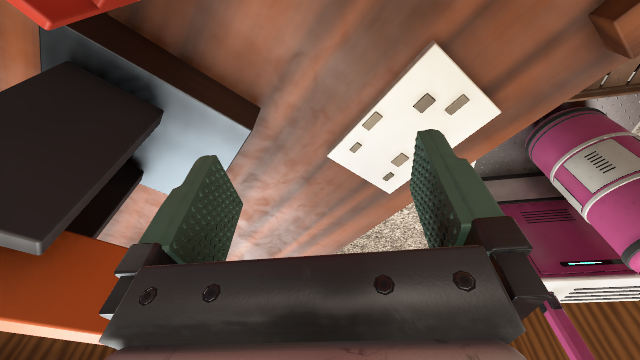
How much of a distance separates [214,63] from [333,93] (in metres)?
0.130

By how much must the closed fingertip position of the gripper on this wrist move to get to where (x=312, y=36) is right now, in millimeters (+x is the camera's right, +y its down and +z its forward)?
(-6, -136, 114)

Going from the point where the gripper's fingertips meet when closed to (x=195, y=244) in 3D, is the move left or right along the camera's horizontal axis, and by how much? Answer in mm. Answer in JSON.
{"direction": "left", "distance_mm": 49}

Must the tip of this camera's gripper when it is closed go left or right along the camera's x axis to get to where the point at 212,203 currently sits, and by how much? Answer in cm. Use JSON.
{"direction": "left", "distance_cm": 4.8}

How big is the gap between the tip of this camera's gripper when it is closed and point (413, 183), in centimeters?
4.8

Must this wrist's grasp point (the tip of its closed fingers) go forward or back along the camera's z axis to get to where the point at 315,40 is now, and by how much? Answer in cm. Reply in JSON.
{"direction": "forward", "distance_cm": 11.7}

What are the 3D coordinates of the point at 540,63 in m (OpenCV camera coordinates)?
(0.226, -0.119, 0.259)

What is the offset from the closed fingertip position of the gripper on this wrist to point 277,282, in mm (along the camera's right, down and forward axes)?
(-10, 30, -68)

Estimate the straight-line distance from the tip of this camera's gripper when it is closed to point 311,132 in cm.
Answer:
19.9

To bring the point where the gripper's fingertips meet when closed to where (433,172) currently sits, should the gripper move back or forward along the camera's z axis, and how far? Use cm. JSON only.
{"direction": "back", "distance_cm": 3.5}

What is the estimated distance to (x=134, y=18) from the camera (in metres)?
0.238

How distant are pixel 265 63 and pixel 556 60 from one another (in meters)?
0.297

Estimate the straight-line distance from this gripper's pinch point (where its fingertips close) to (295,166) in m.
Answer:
0.233

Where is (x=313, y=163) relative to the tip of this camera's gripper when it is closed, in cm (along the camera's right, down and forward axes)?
(-0.8, -1.9, 22.6)

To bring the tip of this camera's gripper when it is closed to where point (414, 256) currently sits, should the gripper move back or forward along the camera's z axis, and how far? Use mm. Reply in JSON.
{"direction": "back", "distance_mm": 68}

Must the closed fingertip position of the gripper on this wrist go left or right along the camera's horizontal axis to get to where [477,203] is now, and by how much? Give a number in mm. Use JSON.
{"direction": "right", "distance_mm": 50}

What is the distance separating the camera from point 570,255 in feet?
2.519

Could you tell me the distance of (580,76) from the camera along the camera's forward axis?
267 millimetres

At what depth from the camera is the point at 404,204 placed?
0.413 m

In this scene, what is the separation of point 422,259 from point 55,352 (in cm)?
253.9
